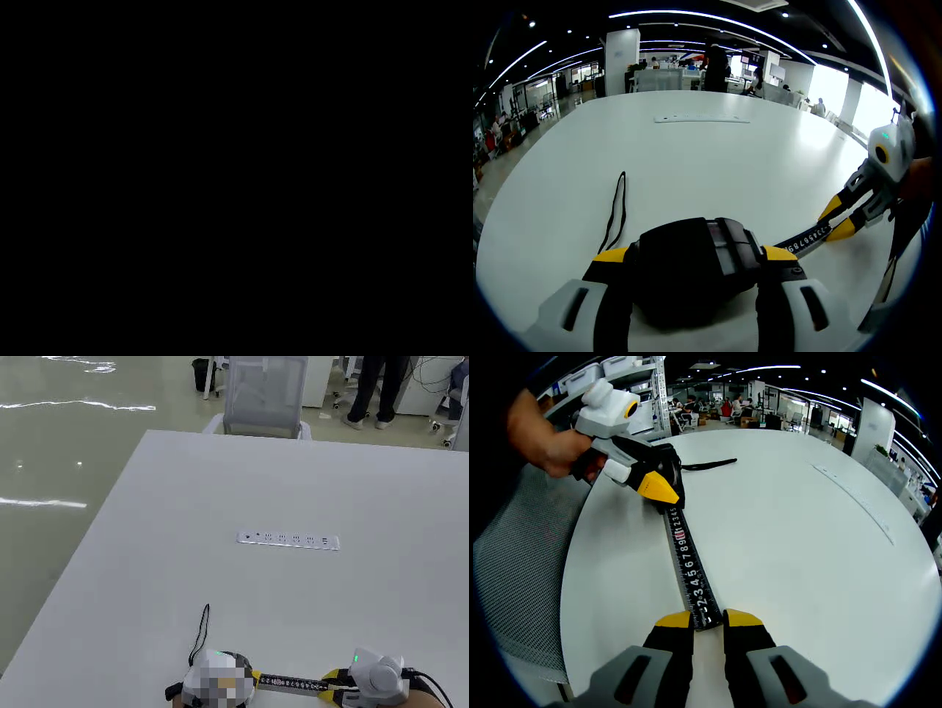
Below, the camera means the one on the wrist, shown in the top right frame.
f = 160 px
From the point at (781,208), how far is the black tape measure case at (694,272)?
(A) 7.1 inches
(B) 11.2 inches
A

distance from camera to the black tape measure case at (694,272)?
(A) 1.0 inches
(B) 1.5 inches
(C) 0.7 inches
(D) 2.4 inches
D

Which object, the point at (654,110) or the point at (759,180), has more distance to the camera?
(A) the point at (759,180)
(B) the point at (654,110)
B

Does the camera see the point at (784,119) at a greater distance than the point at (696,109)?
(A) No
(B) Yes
B

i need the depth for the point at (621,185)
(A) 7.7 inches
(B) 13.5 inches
A

